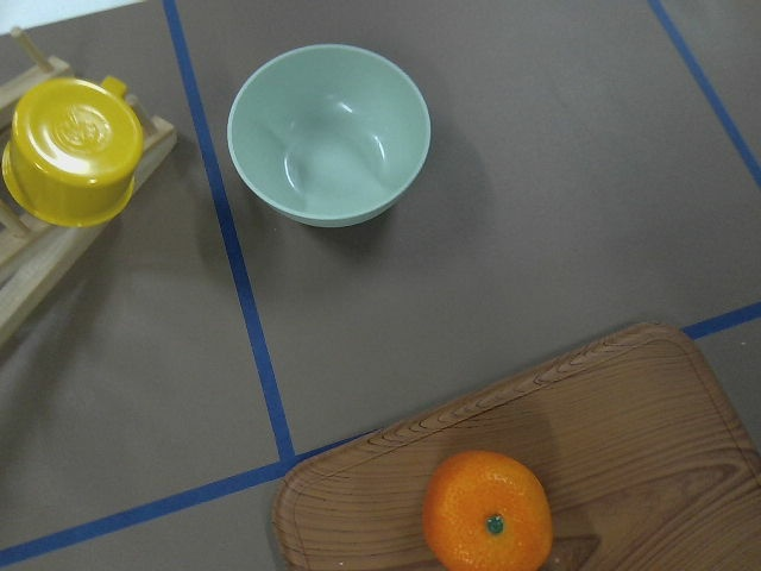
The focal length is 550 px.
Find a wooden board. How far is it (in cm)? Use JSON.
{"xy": [624, 425], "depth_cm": 35.7}
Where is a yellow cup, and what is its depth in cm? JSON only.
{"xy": [73, 154], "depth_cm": 29.9}
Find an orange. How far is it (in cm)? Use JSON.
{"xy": [488, 518], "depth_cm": 28.9}
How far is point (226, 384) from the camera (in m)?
0.37
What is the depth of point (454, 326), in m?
0.38
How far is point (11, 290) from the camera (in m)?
0.36
